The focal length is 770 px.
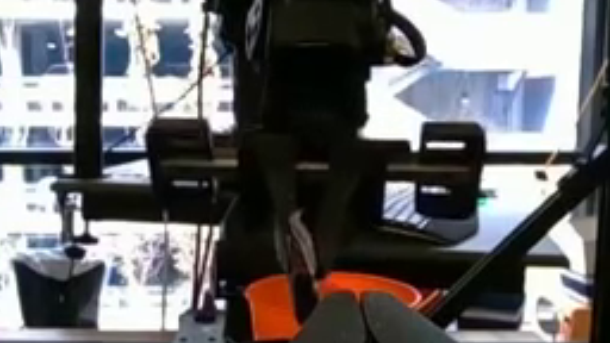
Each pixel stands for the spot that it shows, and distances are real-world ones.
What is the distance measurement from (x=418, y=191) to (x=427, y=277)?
0.69 metres

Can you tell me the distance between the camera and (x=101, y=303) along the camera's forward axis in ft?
10.55

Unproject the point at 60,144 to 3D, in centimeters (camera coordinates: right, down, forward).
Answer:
(-107.3, -11.9, 332.7)

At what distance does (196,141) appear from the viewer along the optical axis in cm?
42.7

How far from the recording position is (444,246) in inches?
44.19

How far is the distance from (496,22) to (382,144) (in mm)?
3264

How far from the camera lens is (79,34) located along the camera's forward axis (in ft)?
4.10

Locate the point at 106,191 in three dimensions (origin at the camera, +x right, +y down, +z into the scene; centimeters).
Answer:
(-30.8, 3.2, 117.3)

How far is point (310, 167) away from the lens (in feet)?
1.35

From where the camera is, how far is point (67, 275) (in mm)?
3082

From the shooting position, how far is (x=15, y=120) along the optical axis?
3.32 meters

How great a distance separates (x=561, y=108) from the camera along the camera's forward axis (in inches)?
139.68

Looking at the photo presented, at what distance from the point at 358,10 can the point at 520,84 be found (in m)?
3.27

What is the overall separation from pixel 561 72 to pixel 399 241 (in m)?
2.67

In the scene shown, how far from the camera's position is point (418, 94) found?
3.51 meters

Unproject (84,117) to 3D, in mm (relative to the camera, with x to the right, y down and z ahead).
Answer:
(-365, -88, 1259)
